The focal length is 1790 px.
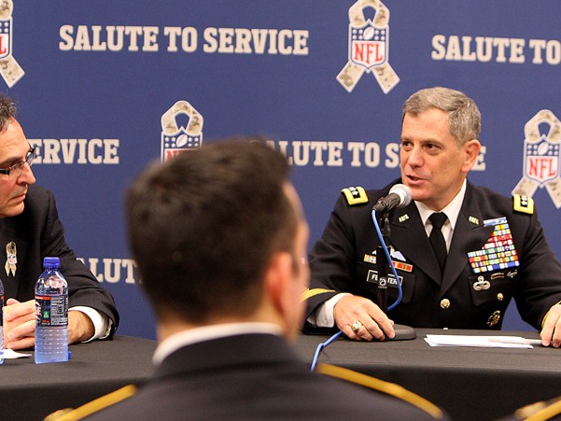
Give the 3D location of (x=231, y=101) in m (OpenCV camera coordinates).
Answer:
(-0.21, -0.47, 7.79)

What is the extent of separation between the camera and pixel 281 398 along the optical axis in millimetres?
2026

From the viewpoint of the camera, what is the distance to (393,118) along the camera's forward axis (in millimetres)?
7888

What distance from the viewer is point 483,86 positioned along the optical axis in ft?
26.0

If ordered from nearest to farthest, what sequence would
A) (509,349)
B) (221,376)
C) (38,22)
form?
(221,376)
(509,349)
(38,22)

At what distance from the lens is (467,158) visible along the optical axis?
6.48 meters

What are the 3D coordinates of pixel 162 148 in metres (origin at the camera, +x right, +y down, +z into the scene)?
(-0.51, -0.27, 7.77)

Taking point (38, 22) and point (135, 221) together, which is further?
point (38, 22)

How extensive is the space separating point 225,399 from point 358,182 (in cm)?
597

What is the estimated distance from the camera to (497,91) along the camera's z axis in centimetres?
794

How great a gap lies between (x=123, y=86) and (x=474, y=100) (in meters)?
1.55

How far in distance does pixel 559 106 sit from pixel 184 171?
19.8 ft

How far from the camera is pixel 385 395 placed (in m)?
2.28

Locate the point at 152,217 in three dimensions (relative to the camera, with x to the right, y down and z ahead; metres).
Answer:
(-0.15, 0.01, 2.12)

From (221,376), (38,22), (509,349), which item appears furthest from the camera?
(38,22)

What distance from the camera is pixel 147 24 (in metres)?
7.68

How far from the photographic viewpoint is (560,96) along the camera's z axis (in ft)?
26.3

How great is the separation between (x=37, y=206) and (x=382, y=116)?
223 centimetres

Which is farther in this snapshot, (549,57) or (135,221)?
(549,57)

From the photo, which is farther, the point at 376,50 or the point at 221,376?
the point at 376,50

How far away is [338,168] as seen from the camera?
7891mm

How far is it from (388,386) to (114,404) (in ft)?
1.25

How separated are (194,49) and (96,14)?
0.45 meters
